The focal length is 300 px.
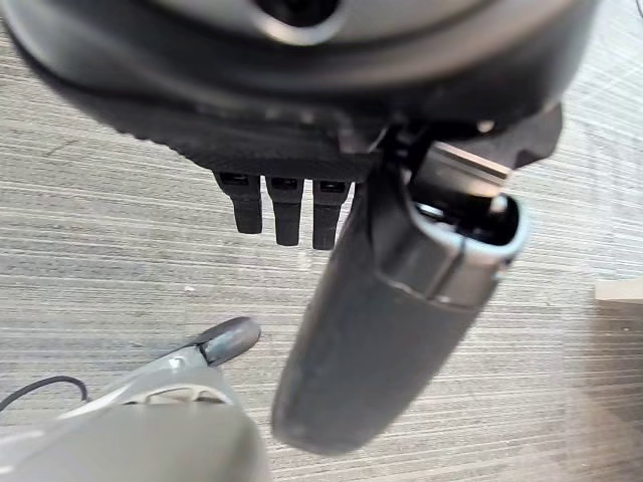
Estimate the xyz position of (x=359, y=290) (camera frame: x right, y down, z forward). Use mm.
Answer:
(5, 8, 62)

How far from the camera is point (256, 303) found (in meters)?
0.629

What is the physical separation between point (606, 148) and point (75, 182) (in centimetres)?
144.1

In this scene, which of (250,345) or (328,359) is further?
(250,345)

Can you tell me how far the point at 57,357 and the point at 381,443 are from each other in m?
0.649

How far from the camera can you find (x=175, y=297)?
1.945ft

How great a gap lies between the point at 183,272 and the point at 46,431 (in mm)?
388

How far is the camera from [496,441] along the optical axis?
74.3 cm

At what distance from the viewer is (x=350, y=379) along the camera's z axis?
0.234 ft

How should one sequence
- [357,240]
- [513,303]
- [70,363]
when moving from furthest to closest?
[513,303]
[70,363]
[357,240]

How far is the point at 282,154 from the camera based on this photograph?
0.061 metres

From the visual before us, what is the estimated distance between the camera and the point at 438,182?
0.183 ft

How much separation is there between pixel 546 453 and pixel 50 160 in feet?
4.230

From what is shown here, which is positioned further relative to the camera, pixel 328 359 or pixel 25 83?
pixel 25 83

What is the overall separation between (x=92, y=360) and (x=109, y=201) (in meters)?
0.295

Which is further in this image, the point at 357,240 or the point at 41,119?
the point at 41,119

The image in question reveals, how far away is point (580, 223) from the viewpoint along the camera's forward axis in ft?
2.955

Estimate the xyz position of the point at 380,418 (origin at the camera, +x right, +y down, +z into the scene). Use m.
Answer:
(0.012, 0.042, 0.077)

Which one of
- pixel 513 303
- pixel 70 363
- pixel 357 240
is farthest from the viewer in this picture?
pixel 513 303

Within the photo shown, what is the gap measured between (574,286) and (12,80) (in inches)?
55.01

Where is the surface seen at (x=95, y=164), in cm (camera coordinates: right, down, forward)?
(-45.8, -17.2, 59.0)

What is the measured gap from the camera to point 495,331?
781 mm

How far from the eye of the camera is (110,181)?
0.592 metres
